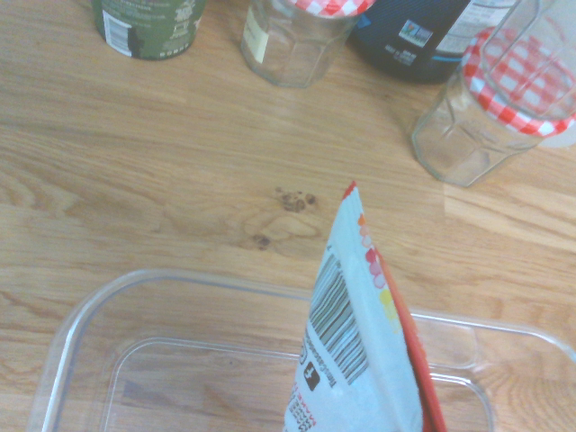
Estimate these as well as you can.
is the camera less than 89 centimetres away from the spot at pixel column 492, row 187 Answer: Yes.
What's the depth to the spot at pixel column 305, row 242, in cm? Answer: 36.4 centimetres.
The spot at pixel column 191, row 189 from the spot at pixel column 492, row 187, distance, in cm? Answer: 23.4 centimetres.
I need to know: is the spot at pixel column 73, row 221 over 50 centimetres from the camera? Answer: No.
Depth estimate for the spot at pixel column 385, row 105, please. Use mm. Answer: 432 millimetres.
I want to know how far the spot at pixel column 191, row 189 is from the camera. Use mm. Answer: 357 millimetres.
